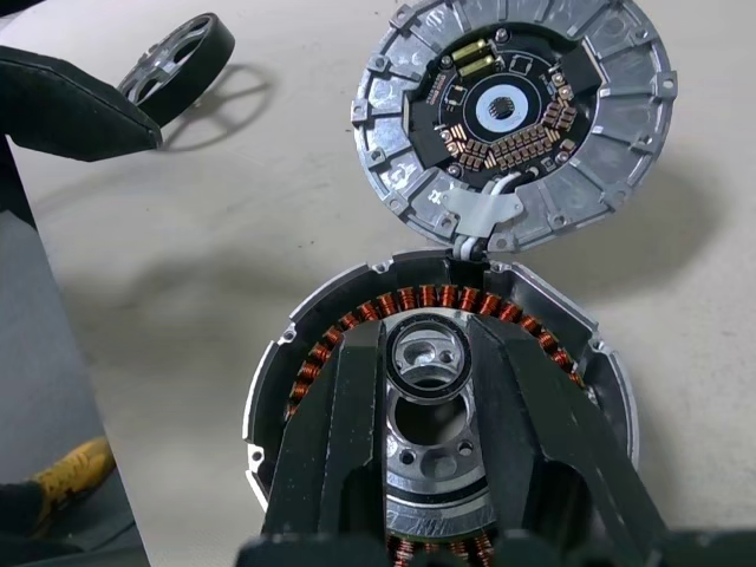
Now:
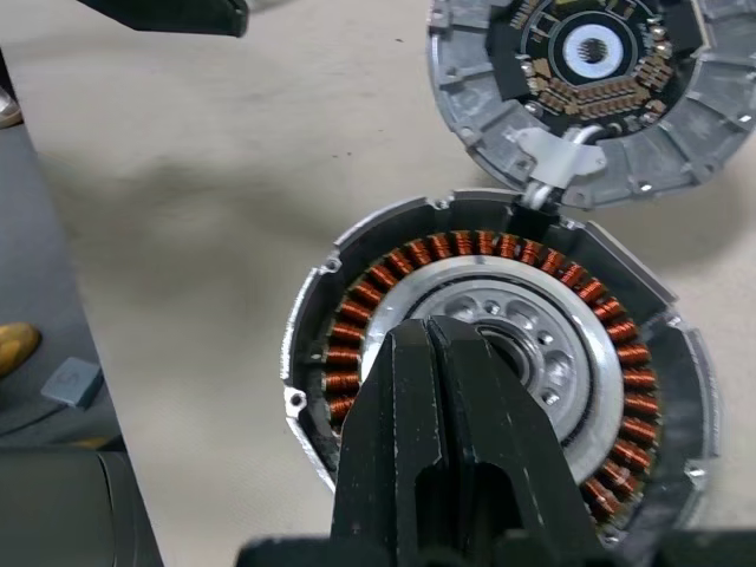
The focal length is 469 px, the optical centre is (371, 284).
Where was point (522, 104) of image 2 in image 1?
[443, 168]
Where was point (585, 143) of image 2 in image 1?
[501, 193]
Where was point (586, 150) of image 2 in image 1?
[503, 199]
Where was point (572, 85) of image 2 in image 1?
[487, 142]
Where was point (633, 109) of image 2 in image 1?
[546, 151]
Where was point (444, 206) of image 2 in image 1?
[386, 269]
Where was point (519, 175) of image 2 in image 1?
[445, 232]
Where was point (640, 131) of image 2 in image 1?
[554, 171]
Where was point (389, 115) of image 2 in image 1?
[350, 193]
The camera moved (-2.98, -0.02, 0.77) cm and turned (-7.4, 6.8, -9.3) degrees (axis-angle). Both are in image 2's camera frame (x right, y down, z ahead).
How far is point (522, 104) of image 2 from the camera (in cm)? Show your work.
In image 1: (443, 168)
Lens distortion: small
With the camera's turn undone = (443, 168) rotated by (7.4, -6.8, 9.3) degrees = (412, 113)
Parallax in x = 412 - 522 = -110 px
Pixels from centre = 412 - 371 = 41 px
Depth = (focal length · move right - pixels from centre · move ahead) / parallax = (469 · (-2.98) - 41 · 0.77) / (-110) = (-1397.62 - 31.57) / (-110) = -1429.19 / (-110) = 13.0 cm
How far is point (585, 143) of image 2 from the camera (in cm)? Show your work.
In image 1: (501, 193)
Lens distortion: small
With the camera's turn undone = (501, 193) rotated by (7.4, -6.8, 9.3) degrees = (464, 150)
Parallax in x = 464 - 585 = -121 px
Pixels from centre = 464 - 371 = 93 px
Depth = (focal length · move right - pixels from centre · move ahead) / parallax = (469 · (-2.98) - 93 · 0.77) / (-121) = (-1397.62 - 71.61) / (-121) = -1469.23 / (-121) = 12.1 cm
